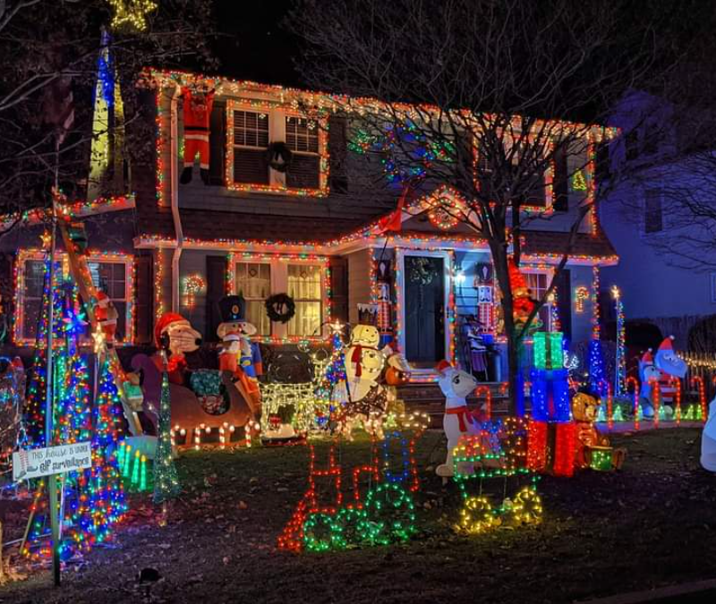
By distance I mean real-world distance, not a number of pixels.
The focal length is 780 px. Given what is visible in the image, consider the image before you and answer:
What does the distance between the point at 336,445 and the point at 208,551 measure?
603 centimetres

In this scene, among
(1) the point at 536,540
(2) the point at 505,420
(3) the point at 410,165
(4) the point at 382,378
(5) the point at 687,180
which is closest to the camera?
(1) the point at 536,540

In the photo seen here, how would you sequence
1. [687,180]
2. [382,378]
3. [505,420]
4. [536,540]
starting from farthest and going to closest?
1. [687,180]
2. [382,378]
3. [505,420]
4. [536,540]

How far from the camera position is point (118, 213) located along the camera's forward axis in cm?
1609

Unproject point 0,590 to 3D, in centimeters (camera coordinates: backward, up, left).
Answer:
(-570, -209, 260)

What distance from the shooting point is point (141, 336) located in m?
16.0

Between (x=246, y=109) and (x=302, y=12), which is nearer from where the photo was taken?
(x=302, y=12)

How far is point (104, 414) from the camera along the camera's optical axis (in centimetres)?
752

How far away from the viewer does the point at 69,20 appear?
31.0ft

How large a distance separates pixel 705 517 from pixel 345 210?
11.6 metres

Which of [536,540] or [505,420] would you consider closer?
[536,540]

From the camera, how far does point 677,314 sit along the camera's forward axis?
24953mm

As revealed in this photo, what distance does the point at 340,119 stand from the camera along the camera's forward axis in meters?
16.3

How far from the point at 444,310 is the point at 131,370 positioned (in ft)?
22.8

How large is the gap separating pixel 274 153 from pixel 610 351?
9.70 metres

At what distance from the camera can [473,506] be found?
25.1 feet

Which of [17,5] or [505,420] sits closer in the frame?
[17,5]

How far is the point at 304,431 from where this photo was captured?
43.1 feet

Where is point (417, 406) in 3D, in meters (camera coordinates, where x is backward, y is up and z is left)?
(-15.60, -2.08, -1.18)

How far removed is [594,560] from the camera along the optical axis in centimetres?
633

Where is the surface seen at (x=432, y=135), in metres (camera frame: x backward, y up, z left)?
(-11.42, 2.42, -1.09)

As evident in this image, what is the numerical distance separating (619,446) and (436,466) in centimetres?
390

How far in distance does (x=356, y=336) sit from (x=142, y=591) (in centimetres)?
872
